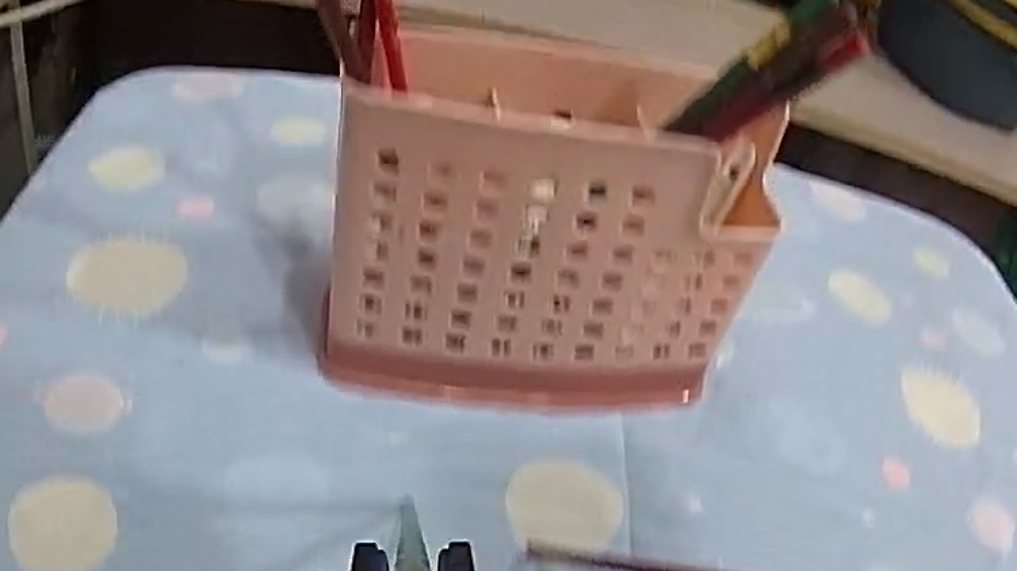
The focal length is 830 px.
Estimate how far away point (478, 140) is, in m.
0.280
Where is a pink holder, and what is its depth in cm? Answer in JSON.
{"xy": [527, 244], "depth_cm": 31.8}
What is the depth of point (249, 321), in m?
0.390
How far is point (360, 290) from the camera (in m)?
0.338
